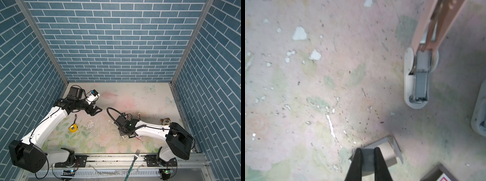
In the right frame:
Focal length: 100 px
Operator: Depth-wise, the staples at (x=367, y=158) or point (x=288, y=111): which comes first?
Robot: the staples at (x=367, y=158)
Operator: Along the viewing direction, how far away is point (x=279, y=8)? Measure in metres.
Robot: 0.146 metres
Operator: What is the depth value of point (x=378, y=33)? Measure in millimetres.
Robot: 134 millimetres
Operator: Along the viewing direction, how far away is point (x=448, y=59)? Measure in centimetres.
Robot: 12.6 centimetres
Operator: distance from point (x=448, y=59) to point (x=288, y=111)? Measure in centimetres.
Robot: 22.6 centimetres
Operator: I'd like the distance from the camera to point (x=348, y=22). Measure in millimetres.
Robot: 137 millimetres
